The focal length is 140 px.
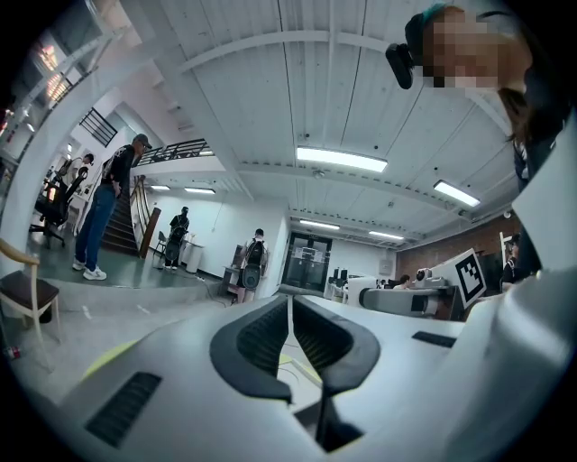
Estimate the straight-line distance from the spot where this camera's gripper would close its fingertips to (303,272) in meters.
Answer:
5.249

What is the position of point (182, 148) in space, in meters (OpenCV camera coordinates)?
(-3.557, -2.734, 3.465)

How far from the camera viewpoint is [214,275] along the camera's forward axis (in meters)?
3.296

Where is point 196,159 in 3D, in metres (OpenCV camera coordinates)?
(-2.390, -1.825, 2.881)

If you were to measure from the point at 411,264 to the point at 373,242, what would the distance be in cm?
172.6

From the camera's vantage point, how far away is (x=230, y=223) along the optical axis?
12.045 feet

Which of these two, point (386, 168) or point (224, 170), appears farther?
point (224, 170)

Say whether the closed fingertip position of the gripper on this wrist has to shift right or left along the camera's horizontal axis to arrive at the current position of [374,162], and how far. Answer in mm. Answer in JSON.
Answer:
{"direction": "right", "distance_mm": 1077}

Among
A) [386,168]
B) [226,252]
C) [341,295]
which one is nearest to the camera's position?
[386,168]

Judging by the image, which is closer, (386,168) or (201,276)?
(386,168)

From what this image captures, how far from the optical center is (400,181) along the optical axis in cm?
207.2

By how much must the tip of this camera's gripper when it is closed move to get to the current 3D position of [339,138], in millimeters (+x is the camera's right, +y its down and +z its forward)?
(719, -1377, 1578)

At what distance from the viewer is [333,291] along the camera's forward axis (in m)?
4.276

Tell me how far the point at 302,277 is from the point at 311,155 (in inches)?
173.70

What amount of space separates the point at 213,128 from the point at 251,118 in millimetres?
660

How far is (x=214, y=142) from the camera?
1.858 meters

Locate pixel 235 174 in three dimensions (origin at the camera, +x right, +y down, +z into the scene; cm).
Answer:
(-113.9, -118.8, 269.1)

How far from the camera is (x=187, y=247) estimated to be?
3410 millimetres

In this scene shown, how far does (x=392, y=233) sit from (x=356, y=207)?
196.1 cm

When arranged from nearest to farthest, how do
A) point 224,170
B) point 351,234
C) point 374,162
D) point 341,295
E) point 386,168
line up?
point 374,162 < point 386,168 < point 224,170 < point 341,295 < point 351,234

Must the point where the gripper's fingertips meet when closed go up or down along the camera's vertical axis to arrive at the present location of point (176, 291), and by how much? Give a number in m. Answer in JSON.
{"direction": "down", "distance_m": 0.941}

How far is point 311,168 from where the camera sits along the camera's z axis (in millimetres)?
2439

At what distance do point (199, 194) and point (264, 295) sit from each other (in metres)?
3.812

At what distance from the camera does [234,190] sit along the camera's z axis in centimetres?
395.6

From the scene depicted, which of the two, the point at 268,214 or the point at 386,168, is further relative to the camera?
the point at 268,214

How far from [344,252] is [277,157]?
4266 mm

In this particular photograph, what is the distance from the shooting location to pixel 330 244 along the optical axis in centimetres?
526.7
